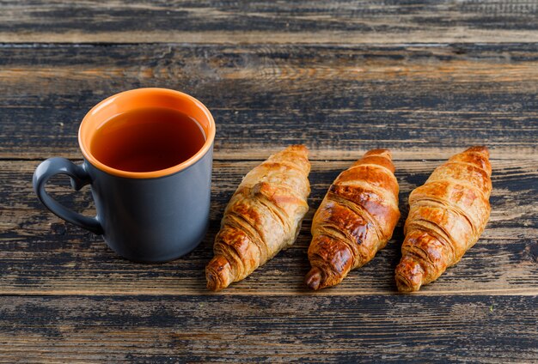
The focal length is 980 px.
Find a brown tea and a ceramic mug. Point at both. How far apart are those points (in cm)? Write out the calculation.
Brown tea: at (147, 140), depth ≈ 61.8 cm
Ceramic mug: at (139, 195), depth ≈ 58.0 cm
Difference in the image plane ≈ 3.4 cm
Depth difference = 61.8 - 58.0 = 3.8 cm
Total distance = sqrt(difference in the image plane^2 + depth difference^2) = sqrt(3.4^2 + 3.8^2) = 5.1 cm
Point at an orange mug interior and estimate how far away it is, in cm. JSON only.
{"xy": [145, 102], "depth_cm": 61.6}
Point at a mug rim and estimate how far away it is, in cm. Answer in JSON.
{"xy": [157, 172], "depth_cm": 56.8}
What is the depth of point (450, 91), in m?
0.79
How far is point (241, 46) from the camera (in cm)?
83.3
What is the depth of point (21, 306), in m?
0.62
